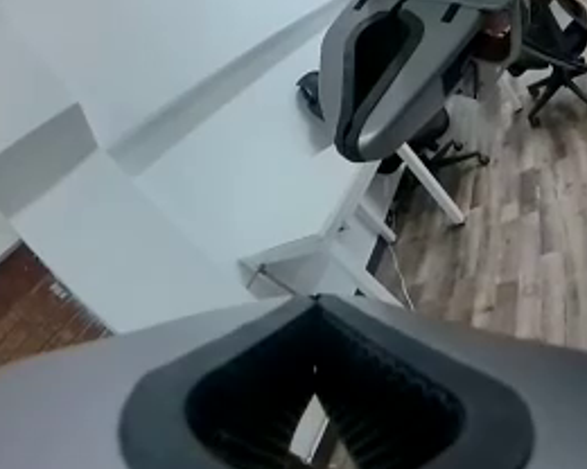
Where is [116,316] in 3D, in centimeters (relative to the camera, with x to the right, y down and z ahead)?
(-56.9, 28.7, 108.9)

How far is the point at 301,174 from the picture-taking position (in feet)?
6.245

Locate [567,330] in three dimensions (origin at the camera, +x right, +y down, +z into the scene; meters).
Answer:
(0.888, 0.373, 0.975)

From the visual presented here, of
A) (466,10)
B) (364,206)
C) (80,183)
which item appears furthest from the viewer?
(364,206)

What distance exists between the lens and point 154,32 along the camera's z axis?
1.371m

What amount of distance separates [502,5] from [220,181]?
1549mm

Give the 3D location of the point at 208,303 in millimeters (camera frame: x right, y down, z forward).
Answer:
(-306, 256, 1273)

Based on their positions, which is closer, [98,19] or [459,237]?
[98,19]

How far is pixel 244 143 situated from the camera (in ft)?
5.677

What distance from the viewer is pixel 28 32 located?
1044mm

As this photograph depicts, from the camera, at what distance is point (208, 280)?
128.9 cm

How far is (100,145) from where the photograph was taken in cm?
116.4

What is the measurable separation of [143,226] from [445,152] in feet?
6.281

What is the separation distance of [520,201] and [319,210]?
1.039 metres

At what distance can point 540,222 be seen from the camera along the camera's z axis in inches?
51.88

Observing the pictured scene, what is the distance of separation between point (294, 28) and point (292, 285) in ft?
5.420

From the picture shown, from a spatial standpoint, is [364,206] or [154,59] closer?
[154,59]

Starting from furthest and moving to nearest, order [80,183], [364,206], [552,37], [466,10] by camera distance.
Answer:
[364,206] → [552,37] → [80,183] → [466,10]

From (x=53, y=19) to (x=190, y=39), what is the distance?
658mm

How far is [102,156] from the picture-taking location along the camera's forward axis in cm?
113.2

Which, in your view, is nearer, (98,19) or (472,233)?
(98,19)

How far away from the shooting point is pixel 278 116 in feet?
6.228

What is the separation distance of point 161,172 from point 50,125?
54.9 centimetres
